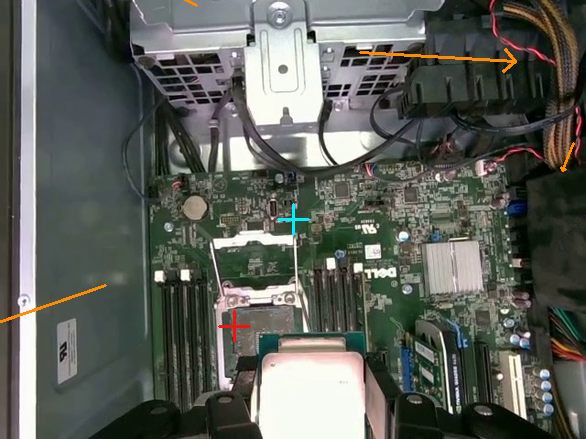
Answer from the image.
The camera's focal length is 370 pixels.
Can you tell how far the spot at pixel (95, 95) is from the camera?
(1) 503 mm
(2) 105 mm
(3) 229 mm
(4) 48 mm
(3)
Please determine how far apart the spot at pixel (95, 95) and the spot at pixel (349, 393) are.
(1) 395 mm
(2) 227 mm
(2)
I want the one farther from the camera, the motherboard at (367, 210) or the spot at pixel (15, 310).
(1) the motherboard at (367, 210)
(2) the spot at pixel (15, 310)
(1)
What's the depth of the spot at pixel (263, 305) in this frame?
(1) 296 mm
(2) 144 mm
(1)
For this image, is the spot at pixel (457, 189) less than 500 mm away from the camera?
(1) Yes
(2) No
(1)
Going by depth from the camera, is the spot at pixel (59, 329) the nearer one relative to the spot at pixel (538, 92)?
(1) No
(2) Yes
(2)
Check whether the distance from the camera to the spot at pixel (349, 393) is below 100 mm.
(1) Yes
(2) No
(2)
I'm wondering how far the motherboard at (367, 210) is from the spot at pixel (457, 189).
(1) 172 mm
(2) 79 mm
(2)
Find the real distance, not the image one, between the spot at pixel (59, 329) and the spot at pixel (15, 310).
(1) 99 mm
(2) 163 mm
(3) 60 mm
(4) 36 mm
(4)
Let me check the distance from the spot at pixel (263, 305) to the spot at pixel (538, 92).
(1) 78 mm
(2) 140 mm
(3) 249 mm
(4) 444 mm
(3)
